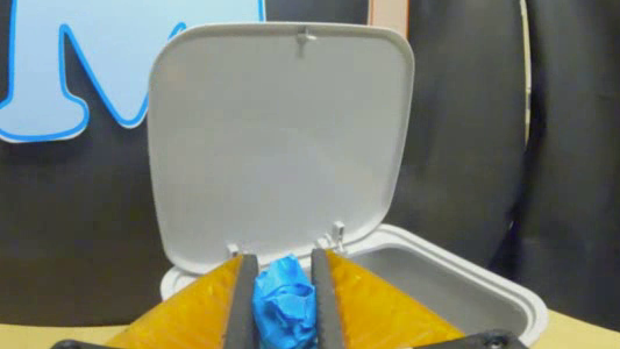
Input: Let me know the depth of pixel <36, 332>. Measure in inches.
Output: 17.0
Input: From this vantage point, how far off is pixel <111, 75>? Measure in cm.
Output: 38.1
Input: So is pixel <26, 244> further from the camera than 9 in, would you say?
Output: Yep.
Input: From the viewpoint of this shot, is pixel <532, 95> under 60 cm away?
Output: Nope.
